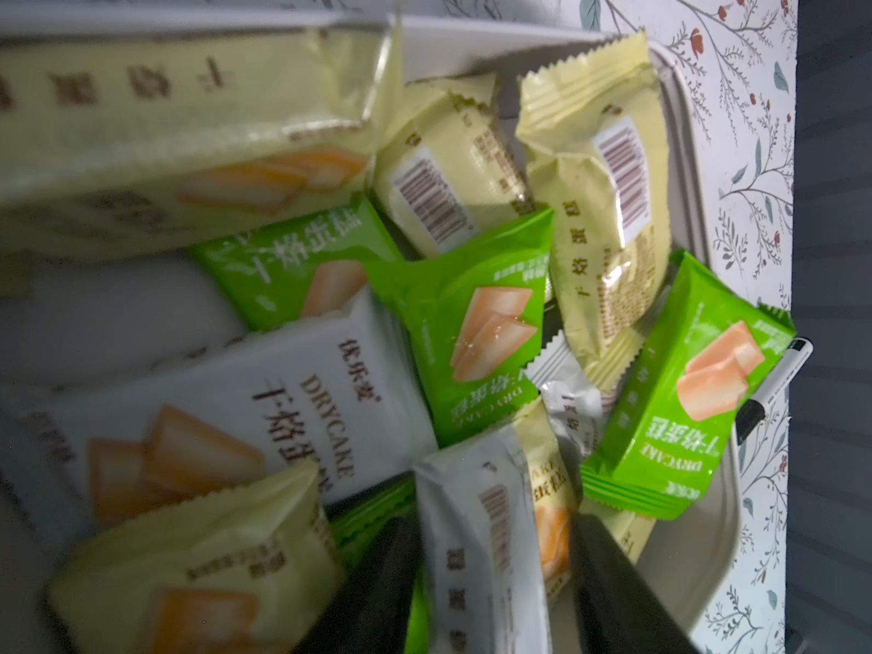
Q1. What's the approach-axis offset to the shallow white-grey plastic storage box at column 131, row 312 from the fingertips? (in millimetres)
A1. I'd say 17 millimetres.

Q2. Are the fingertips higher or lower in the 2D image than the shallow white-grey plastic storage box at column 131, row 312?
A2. The fingertips are lower in the 2D image.

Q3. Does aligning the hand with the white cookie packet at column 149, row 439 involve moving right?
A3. No.

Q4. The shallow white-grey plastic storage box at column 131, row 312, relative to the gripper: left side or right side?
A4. Should be left.

